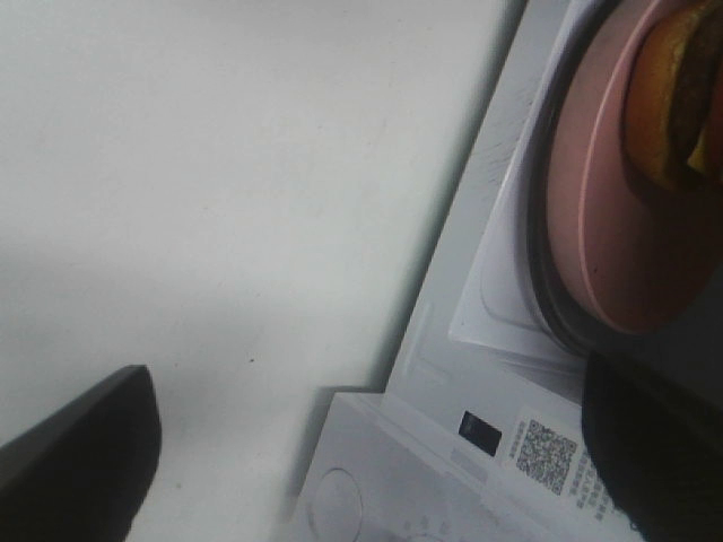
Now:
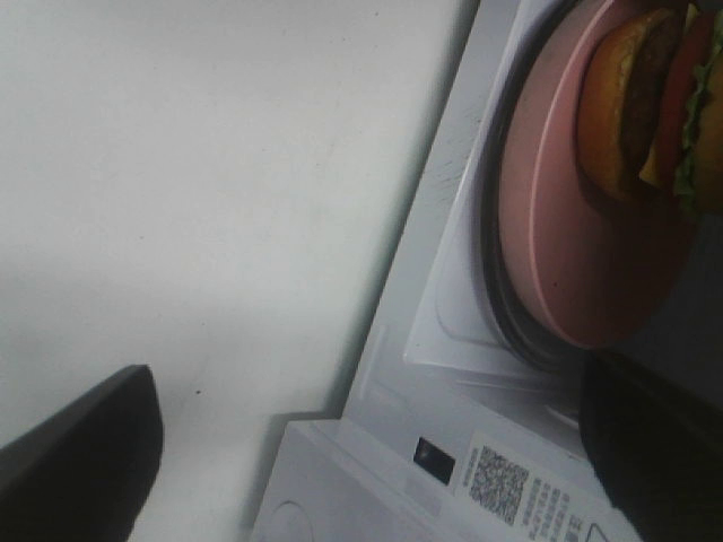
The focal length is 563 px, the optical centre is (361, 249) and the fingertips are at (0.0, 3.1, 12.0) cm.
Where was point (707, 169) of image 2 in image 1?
out of view
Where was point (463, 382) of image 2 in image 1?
[507, 361]
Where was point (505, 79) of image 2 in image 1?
[558, 63]
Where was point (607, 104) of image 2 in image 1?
[657, 90]
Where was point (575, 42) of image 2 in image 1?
[634, 26]
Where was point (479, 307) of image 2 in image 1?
[521, 290]
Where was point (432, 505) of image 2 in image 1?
[479, 475]
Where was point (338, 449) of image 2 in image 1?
[385, 420]
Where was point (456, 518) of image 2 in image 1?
[504, 488]
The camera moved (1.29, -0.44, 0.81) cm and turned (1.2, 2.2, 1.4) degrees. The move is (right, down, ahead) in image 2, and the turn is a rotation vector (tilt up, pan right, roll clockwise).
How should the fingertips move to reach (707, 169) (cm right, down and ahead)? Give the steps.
In image 1: out of view, so can't triangulate
Estimated depth ≈ 27.6 cm
Right of the camera ≈ 16.8 cm
Down from the camera ≈ -3.9 cm
Offset = (right, down, depth) − fingertips = (16.8, -3.9, 27.6) − (0.0, 3.1, 12.0) = (16.8, -7.0, 15.6) cm
Between the fingers? no
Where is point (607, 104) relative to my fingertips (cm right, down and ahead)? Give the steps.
In image 1: (657, 90)
Lens distortion: small, but there's too little parallax to triangulate reliably
Estimated depth ≈ 29.4 cm
Right of the camera ≈ 12.7 cm
Down from the camera ≈ -7.5 cm
Offset = (right, down, depth) − fingertips = (12.7, -7.5, 29.4) − (0.0, 3.1, 12.0) = (12.7, -10.6, 17.4) cm
Between the fingers? no
